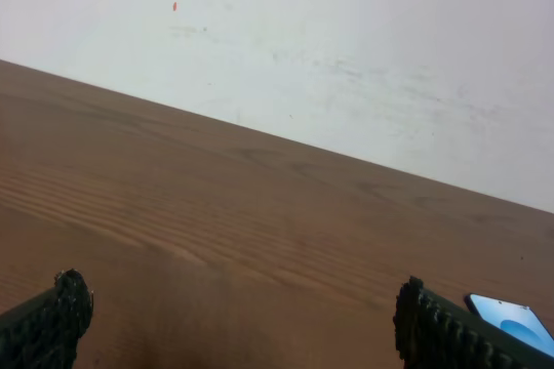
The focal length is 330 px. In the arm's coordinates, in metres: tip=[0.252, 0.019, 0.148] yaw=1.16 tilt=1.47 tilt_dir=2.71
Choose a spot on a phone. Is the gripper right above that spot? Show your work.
Phone: at (517, 320)
Going straight down, the gripper lands: below the picture
Offset right in the picture ≈ 0.336 m
Offset up in the picture ≈ 0.157 m
Picture right, in the arm's axes = (cos(yaw), sin(yaw)) = (cos(1.16), sin(1.16)) = (0.399, 0.917)
Picture up, in the arm's axes = (-sin(yaw), cos(yaw)) = (-0.917, 0.399)
Move = offset right × picture right + offset up × picture up = 0.336 × (0.399, 0.917) + 0.157 × (-0.917, 0.399) = (-0.010, 0.371) m
Goal = tip + move = (0.252, 0.019) + (-0.010, 0.371) = (0.242, 0.390) m
Length of the move = √((-0.010)² + 0.371²) = 0.371 m
Lined up (within 0.02 m)? 0.371 ≥ 0.02, so no
